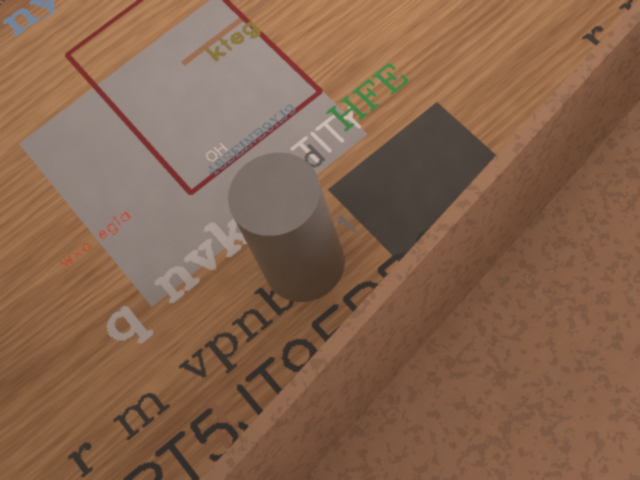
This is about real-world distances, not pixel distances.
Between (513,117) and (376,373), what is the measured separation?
0.14 meters

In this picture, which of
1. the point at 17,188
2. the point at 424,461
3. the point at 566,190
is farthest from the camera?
the point at 17,188

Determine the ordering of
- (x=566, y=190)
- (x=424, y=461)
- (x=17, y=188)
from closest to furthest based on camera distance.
(x=424, y=461) → (x=566, y=190) → (x=17, y=188)

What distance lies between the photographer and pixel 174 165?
510 millimetres

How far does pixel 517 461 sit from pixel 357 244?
119mm

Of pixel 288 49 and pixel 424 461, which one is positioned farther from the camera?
pixel 288 49

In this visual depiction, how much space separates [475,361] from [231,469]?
0.408 ft

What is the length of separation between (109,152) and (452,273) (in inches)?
7.54

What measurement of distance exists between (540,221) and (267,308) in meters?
0.12

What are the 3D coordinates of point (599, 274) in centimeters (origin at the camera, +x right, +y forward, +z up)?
(11.6, 44.7, -1.4)

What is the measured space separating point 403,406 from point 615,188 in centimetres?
13.2

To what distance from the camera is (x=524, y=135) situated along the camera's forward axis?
1.308ft

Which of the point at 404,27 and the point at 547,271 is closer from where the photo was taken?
the point at 547,271

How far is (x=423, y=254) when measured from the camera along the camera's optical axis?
1.261 ft

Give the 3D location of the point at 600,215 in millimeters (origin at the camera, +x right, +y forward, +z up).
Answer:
(120, 458, 10)

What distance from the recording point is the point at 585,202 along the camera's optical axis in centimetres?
46.2

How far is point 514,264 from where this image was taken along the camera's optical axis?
45.5cm

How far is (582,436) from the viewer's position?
0.42m

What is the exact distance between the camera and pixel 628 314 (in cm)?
43.7

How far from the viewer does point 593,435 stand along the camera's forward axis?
1.373ft

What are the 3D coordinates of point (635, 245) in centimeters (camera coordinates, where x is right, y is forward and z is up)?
(13.2, 45.0, -0.2)

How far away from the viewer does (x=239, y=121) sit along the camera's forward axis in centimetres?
51.5

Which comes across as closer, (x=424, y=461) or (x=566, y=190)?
(x=424, y=461)
